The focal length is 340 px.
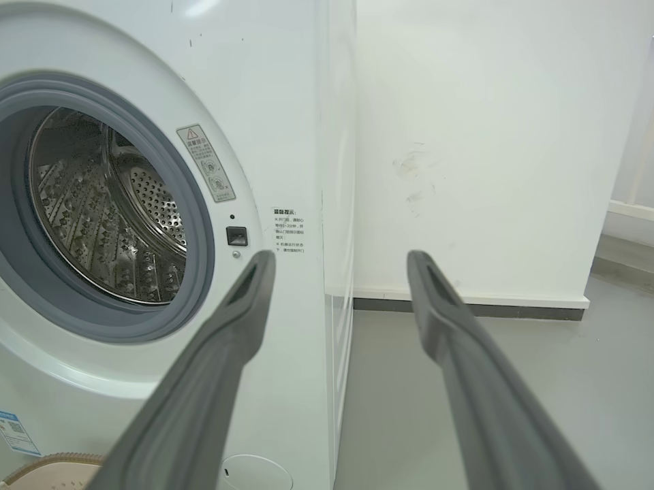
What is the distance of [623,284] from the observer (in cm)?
115.7

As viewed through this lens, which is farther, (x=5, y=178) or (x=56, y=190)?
(x=56, y=190)

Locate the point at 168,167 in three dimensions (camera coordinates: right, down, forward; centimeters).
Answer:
(-16.7, -8.2, 35.7)

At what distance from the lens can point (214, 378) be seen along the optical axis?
0.233 ft

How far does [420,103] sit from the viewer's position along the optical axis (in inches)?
32.83

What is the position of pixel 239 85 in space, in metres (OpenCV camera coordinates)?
(-0.077, -0.142, 0.297)

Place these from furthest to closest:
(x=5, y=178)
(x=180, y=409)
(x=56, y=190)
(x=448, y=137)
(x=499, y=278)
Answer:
(x=499, y=278), (x=448, y=137), (x=56, y=190), (x=5, y=178), (x=180, y=409)

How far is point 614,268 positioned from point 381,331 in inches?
37.37

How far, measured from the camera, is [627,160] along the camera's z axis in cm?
121.5

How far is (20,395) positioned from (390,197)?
86.8cm

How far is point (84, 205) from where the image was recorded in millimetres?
709

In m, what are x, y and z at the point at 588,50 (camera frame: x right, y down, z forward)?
(0.594, -0.445, 0.720)

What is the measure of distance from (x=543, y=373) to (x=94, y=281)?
0.979m

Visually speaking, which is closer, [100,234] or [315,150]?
[315,150]

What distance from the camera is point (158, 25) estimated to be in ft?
0.946

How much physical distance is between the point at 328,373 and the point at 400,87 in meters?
0.710

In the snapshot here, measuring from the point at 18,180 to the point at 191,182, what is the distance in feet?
1.026

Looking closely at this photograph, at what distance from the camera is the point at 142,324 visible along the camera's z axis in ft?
1.488

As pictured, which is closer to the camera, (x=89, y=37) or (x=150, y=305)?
(x=89, y=37)

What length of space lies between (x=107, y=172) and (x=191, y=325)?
54.9 centimetres

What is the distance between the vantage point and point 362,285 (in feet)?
3.477

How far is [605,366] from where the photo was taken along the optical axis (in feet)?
2.653

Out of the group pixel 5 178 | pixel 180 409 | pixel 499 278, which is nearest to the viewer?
pixel 180 409
